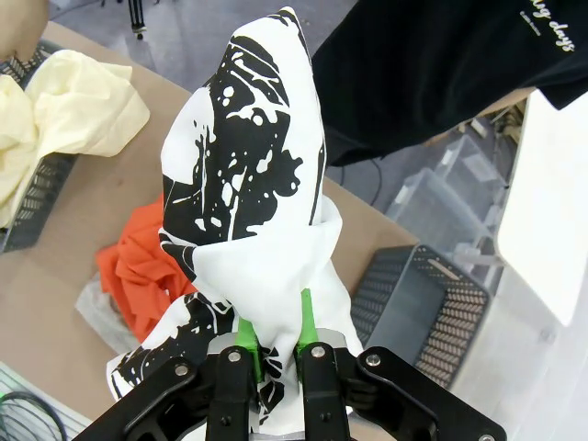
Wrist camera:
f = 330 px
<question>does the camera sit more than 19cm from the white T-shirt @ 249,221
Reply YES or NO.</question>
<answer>NO</answer>
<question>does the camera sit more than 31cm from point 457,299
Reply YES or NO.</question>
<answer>YES</answer>
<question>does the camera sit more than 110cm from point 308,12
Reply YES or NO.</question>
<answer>YES</answer>
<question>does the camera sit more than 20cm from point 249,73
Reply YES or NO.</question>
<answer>NO</answer>
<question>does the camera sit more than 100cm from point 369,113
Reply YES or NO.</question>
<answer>NO</answer>
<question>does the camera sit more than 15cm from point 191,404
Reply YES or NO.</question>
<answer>NO</answer>
